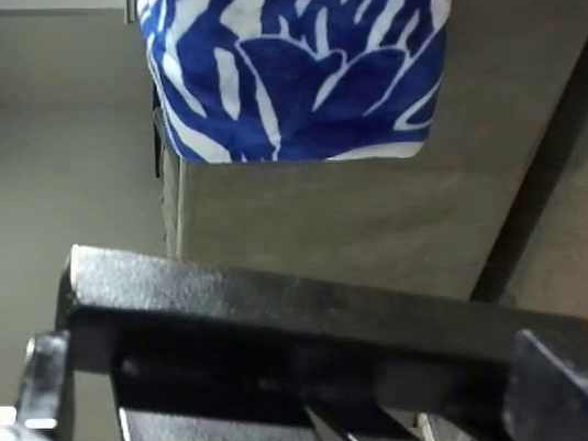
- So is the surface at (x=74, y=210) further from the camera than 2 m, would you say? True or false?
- true
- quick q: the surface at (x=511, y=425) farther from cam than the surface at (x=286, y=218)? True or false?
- false
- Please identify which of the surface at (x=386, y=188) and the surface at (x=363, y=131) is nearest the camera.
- the surface at (x=363, y=131)
